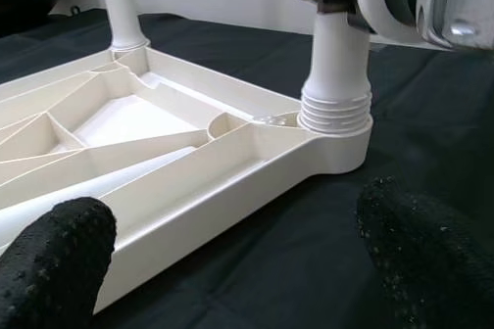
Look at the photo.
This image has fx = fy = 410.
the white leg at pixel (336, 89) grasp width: 3.5 centimeters
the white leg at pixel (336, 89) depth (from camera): 25.8 centimeters
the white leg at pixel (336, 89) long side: 7.5 centimeters
